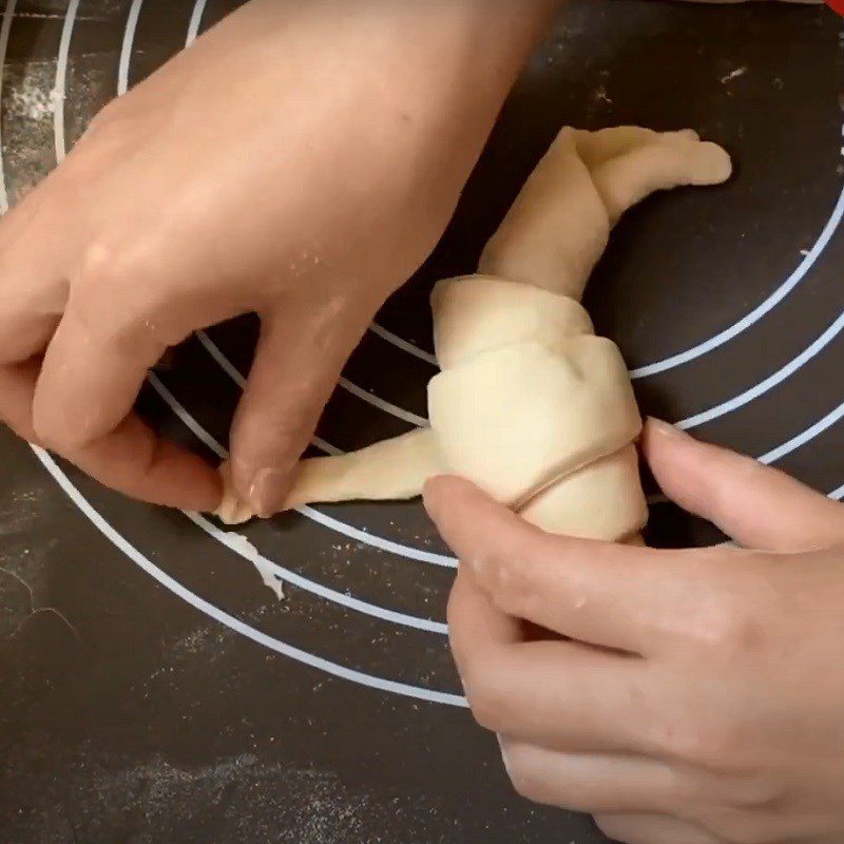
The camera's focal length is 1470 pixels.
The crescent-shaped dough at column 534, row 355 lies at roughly 37.4 centimeters from the camera.
